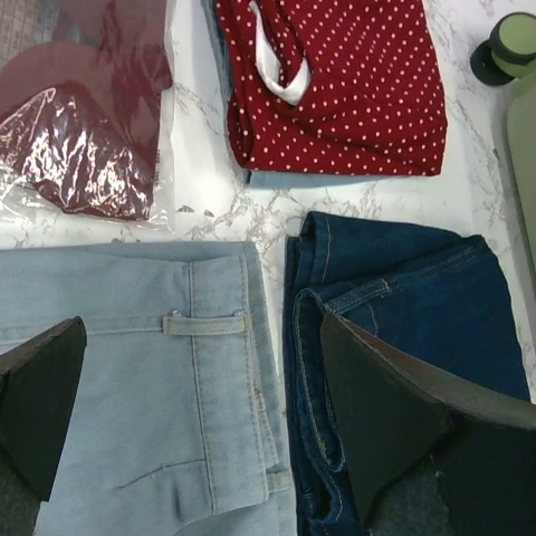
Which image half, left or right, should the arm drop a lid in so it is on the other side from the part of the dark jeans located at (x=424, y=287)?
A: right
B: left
B: left
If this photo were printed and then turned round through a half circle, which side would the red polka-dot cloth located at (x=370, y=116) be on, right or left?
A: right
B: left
B: left
